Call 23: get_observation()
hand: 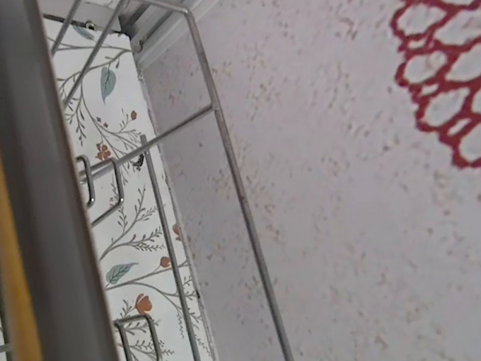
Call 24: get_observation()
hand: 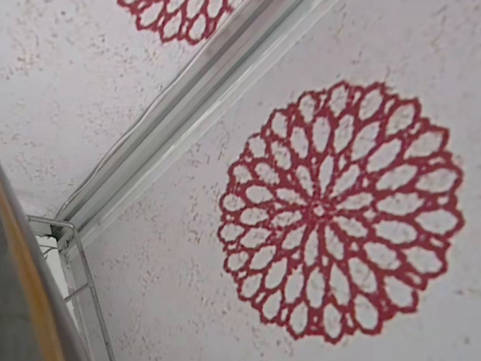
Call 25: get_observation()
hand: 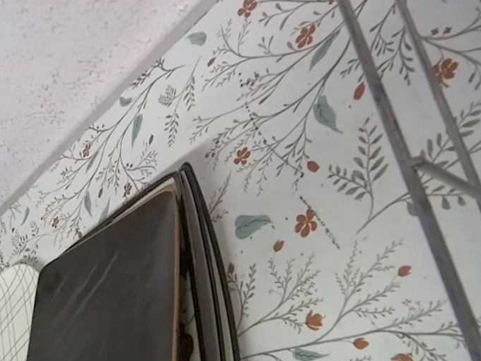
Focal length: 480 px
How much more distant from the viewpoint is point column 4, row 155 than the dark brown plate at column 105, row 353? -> around 30.6 cm
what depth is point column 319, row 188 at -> around 33.7 cm
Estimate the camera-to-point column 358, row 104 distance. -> around 33.7 cm
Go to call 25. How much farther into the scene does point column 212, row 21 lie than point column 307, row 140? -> around 10.8 cm
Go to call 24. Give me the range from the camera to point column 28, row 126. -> around 47.5 cm
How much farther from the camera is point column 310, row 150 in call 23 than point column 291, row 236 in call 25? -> 5.4 cm
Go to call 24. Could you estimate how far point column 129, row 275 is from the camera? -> around 54.4 cm
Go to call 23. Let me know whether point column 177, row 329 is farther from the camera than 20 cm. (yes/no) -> yes
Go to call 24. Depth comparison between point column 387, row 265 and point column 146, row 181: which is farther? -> point column 146, row 181
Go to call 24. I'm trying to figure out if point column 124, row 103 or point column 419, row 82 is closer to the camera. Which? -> point column 419, row 82
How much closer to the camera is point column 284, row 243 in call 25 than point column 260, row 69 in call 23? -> 8.1 cm
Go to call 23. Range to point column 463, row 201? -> around 33.1 cm
